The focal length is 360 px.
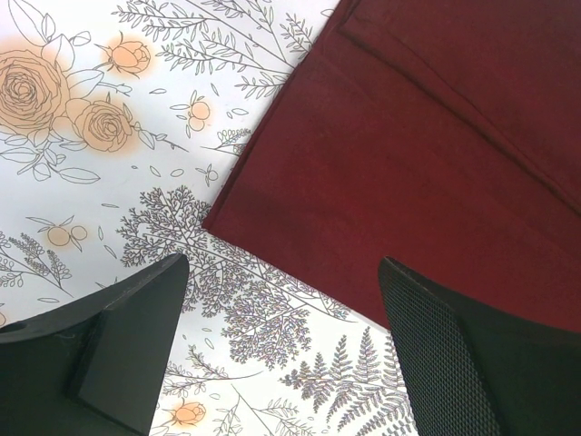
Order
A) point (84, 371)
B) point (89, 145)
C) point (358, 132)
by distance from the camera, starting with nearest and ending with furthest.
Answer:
point (84, 371)
point (89, 145)
point (358, 132)

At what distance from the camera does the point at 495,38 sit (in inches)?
8.60

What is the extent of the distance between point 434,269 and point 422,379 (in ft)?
0.513

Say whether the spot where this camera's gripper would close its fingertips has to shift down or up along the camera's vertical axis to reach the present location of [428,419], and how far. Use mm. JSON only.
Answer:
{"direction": "down", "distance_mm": 37}

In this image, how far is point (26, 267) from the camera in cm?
19.8

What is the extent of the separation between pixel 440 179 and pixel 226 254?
0.146 meters

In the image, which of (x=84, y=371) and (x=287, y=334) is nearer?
(x=84, y=371)

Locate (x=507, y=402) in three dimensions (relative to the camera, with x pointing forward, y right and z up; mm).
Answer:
(64, 41, -33)

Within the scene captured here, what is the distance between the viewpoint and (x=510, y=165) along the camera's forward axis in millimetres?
238

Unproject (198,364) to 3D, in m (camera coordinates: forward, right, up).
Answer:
(0.228, -0.055, -0.092)

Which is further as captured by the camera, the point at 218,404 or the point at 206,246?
the point at 218,404

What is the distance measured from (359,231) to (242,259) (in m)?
0.076

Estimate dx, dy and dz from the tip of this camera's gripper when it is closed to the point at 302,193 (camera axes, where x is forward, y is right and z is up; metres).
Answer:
(0.068, 0.013, 0.035)

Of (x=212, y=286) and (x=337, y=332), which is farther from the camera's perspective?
(x=337, y=332)

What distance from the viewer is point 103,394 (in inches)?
3.30

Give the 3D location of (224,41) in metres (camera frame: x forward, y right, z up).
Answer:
(0.194, -0.032, 0.098)

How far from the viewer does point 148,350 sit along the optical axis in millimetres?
111

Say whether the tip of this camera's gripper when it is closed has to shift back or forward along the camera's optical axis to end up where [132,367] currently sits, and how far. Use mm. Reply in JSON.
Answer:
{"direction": "back", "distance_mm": 50}

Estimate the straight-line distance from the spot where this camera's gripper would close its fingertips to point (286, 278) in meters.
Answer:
0.080

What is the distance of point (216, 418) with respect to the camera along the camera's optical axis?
238mm

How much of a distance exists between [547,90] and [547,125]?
23mm

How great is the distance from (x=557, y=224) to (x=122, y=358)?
0.291m

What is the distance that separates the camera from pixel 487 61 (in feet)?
0.722

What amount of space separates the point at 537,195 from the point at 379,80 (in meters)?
0.142

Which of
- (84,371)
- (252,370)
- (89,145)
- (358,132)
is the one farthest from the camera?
(252,370)

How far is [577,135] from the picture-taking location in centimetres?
24.1

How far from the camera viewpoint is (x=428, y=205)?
0.768 feet
